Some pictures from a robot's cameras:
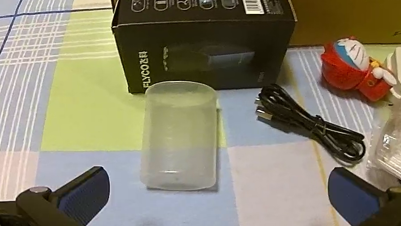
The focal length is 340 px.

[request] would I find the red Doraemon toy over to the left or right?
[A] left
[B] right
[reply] [B] right
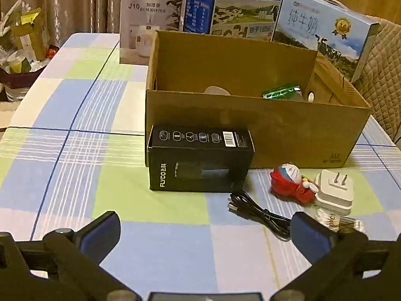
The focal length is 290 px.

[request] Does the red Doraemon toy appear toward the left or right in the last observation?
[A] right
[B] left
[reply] [A] right
